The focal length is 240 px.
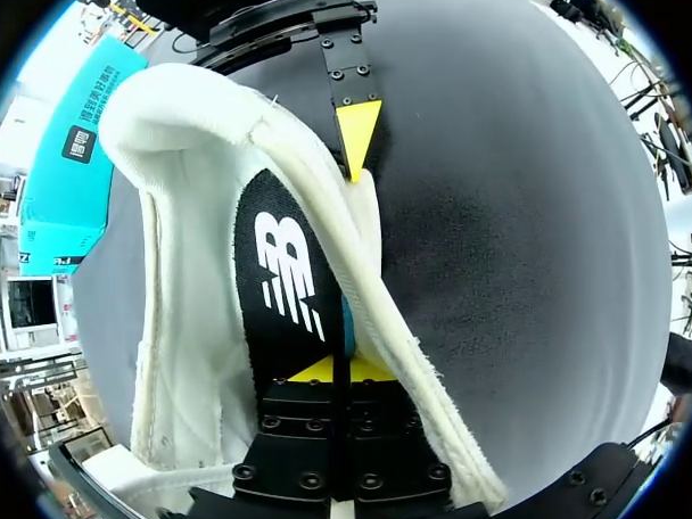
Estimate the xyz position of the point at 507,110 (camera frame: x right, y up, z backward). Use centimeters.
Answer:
(11.3, 10.5, -11.6)

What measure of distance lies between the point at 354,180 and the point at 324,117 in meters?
0.073

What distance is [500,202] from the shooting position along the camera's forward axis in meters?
0.118

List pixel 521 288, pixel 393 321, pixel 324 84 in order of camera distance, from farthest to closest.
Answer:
pixel 324 84, pixel 521 288, pixel 393 321

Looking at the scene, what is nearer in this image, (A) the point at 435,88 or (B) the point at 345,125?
(B) the point at 345,125

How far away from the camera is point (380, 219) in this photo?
131 mm

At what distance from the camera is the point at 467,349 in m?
0.119

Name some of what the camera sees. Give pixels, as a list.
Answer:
- insole (282, 277)

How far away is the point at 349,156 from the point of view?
0.321 ft

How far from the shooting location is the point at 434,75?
0.126m

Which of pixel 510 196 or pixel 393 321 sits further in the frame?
pixel 510 196

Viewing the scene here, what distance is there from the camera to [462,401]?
0.383 ft

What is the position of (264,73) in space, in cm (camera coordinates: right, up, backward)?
(-7.0, 16.3, -15.4)

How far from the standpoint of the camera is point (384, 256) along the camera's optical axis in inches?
5.14

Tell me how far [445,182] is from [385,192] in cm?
3.6

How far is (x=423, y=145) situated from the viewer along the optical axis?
0.419ft

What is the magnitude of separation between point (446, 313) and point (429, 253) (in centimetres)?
3.5
